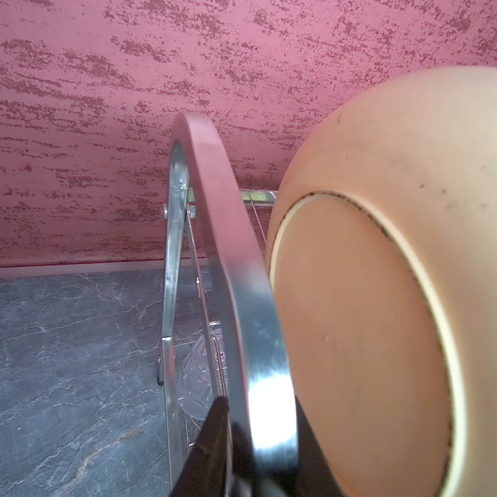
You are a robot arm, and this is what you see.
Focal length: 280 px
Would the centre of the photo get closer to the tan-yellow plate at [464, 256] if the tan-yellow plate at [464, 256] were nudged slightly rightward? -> no
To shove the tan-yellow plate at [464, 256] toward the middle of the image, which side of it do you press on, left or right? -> right
